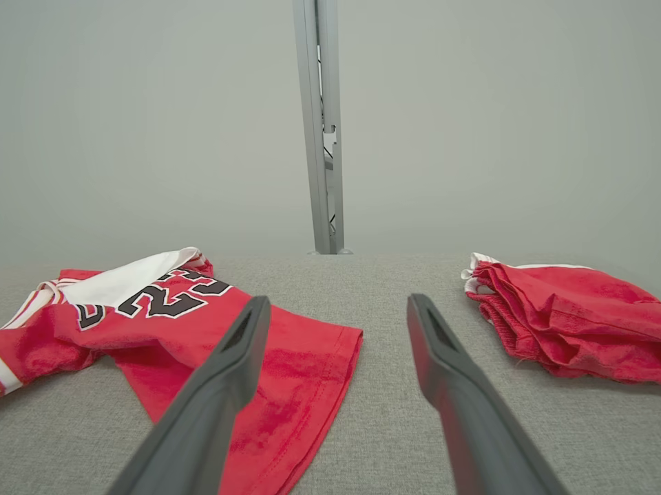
> Pick the nearer of the spot at pixel (78, 302) and the spot at pixel (9, 229).
The spot at pixel (78, 302).
> Of the spot at pixel (3, 102) and the spot at pixel (646, 61), which one is farther from the camera?
The spot at pixel (3, 102).
> Guess how far the spot at pixel (412, 227) is from the lens.
74.0 cm.
> Report the depth value at the spot at pixel (72, 42).
63.6 cm.
> Work out how far the spot at pixel (216, 466) is from the camera's viewpoint.
6.3 cm.
> What's the straight distance from the spot at pixel (412, 227) over to the spot at pixel (9, 229)?
94.8 cm.
